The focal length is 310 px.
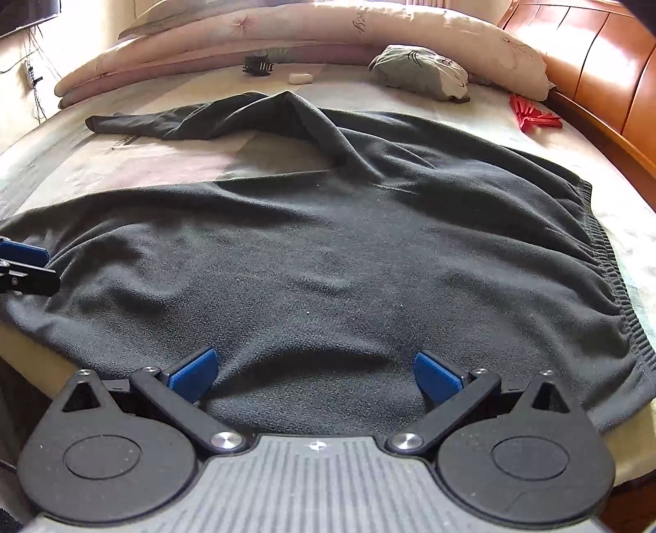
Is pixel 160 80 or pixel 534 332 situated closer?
pixel 534 332

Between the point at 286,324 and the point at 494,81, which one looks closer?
the point at 286,324

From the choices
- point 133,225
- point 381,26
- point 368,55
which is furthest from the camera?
point 368,55

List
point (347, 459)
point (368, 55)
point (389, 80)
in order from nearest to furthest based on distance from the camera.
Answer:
point (347, 459) → point (389, 80) → point (368, 55)

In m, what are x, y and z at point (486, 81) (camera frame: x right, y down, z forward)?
(0.486, -0.583, 0.644)

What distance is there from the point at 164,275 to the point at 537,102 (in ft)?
3.410

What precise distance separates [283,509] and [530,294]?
0.196 metres

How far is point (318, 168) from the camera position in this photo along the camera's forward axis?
27.4 centimetres

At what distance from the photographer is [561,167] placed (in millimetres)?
258

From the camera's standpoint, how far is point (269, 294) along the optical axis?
0.175 meters

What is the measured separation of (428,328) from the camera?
0.525ft

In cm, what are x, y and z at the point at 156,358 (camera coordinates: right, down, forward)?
(-9.0, 4.1, 14.9)

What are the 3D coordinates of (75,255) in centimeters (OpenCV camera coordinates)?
(-19.8, -2.3, 19.1)

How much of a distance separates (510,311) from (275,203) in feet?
0.607

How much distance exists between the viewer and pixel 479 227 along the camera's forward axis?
0.701ft

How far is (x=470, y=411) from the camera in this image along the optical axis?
2.58 inches

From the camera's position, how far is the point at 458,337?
15.6cm

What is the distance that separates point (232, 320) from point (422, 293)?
0.111 metres

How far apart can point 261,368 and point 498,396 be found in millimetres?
107

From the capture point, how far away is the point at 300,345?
0.504ft

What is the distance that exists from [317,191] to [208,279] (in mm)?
115

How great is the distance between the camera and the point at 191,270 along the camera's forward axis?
18.8 centimetres
